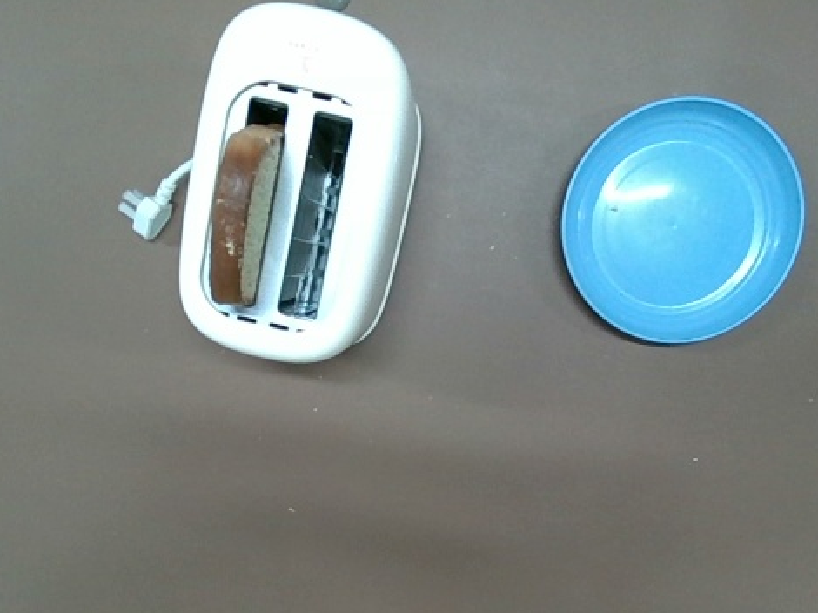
[request] For my lab report, what is the width of the blue plate at column 681, row 225? I need it in cm. Leave out the unit.
[reply] 19.6
